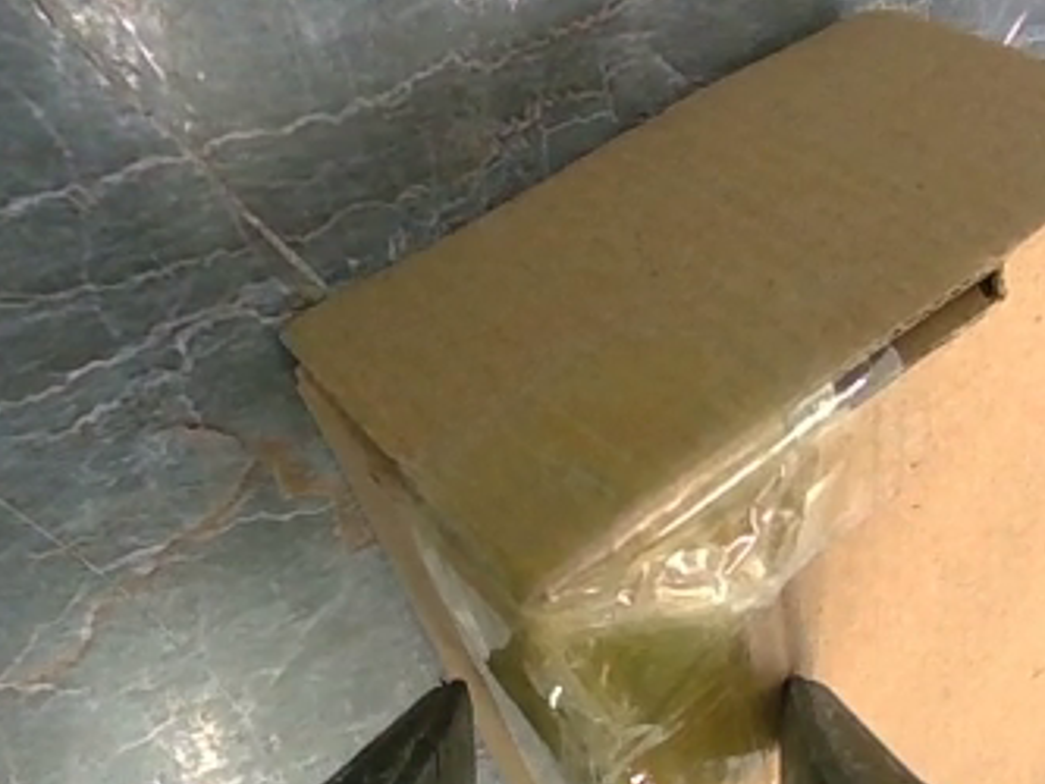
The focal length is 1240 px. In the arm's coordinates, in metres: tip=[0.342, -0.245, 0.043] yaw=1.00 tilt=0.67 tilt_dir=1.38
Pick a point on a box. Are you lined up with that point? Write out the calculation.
Box: at (782, 390)
Where the gripper would land if it went straight down: (618, 712)
Error right in the image: about 0.008 m
Error up in the image: about 0.048 m
Image right, in the arm's axes = (cos(yaw), sin(yaw)) = (cos(1.00), sin(1.00)) = (0.540, 0.841)
Image up, in the arm's axes = (-sin(yaw), cos(yaw)) = (-0.841, 0.540)
Move = error right * image right + error up * image up = 0.008 * (0.540, 0.841) + 0.048 * (-0.841, 0.540) = (-0.036, 0.033) m
New position = tip + move = (0.342, -0.245) + (-0.036, 0.033) = (0.306, -0.212) m
Length of the move = sqrt((-0.036)^2 + 0.033^2) = 0.049 m
Lined up (within 0.02 m)? 0.049 >= 0.02, so no
